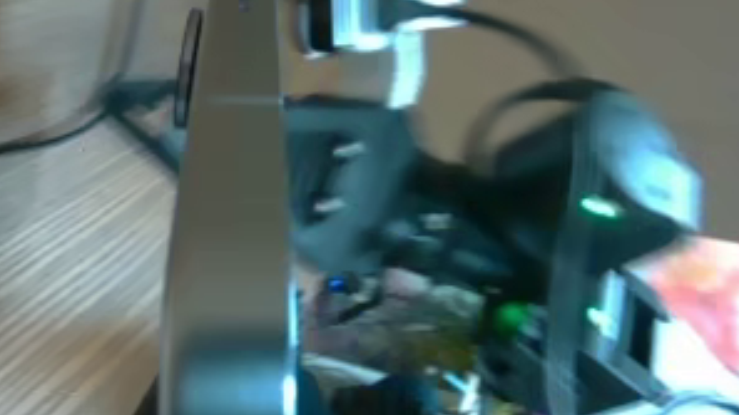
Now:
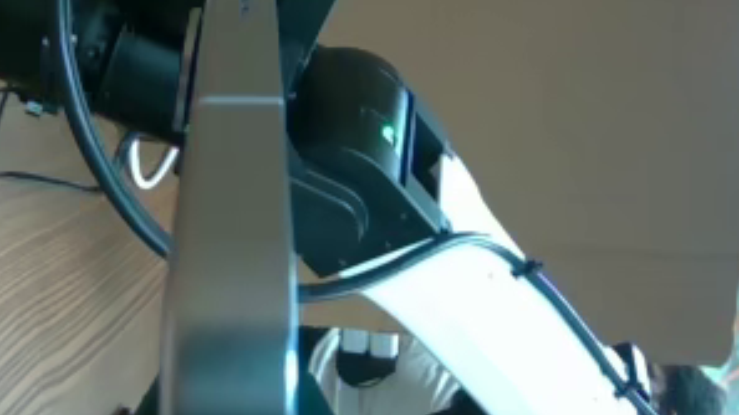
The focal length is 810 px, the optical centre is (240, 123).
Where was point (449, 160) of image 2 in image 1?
moved
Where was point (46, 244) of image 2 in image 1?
hidden
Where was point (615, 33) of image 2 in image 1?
out of view
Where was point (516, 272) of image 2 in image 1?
moved
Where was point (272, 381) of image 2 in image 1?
moved
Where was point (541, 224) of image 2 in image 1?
out of view
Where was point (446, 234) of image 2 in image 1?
moved
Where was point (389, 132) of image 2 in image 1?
moved
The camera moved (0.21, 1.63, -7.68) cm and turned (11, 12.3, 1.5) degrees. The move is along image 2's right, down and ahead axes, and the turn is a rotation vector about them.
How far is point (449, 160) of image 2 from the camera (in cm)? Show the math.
In image 1: it moved, so can't triangulate
Depth by eye ≈ 33.9 cm
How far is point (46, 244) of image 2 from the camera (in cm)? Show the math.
In image 1: hidden, so can't triangulate
Depth by eye ≈ 58.9 cm
